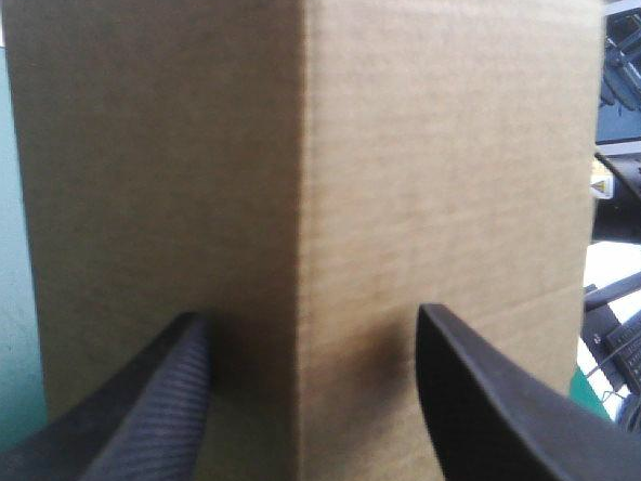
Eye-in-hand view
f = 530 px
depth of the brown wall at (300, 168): 101 millimetres
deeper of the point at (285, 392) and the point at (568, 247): the point at (568, 247)
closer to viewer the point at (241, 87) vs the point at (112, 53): the point at (241, 87)
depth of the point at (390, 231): 120 millimetres
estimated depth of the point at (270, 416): 118 millimetres
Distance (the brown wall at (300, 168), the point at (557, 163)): 99 millimetres
